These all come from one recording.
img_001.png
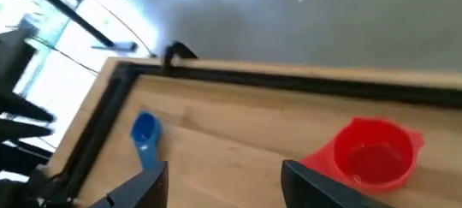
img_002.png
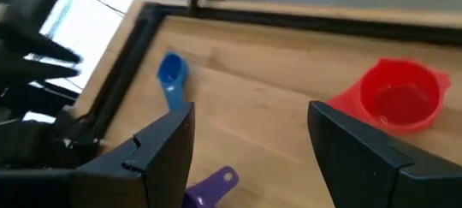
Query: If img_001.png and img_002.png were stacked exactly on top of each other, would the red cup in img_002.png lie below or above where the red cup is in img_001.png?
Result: above
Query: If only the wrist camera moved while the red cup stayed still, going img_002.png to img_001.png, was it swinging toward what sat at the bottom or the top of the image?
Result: the top
